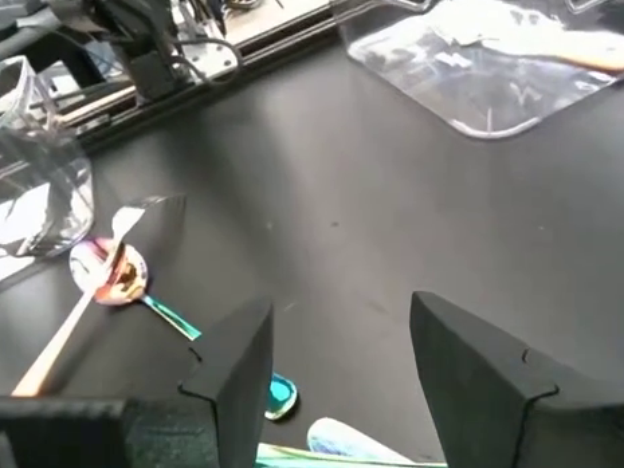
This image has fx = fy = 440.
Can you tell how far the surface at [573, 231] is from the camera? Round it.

Roughly 23 cm.

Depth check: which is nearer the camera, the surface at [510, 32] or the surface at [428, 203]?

The surface at [428, 203].

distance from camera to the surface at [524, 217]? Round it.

Roughly 25 cm.

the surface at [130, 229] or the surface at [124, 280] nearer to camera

The surface at [124, 280].

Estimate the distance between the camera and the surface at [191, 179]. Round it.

Roughly 37 cm.

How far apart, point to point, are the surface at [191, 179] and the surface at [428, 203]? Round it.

Roughly 20 cm.

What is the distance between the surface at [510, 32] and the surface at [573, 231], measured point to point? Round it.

Roughly 21 cm.

